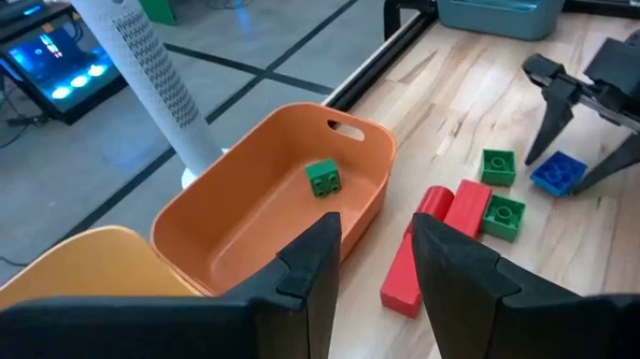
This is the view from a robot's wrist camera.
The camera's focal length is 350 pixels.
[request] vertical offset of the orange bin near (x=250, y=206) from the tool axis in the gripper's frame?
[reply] Move 11 centimetres down.
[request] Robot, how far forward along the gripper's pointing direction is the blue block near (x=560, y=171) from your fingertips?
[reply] That'd be 23 centimetres.
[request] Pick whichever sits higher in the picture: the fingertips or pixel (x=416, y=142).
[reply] Pixel (x=416, y=142) is higher in the picture.
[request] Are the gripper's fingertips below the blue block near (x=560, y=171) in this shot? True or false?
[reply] True.
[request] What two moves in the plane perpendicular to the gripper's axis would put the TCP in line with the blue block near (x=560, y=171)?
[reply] Move the gripper 20 centimetres to the right and 6 centimetres down.
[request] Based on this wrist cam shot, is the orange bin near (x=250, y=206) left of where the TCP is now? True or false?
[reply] True.
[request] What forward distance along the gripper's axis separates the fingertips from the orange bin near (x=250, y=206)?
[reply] Close to 24 centimetres.
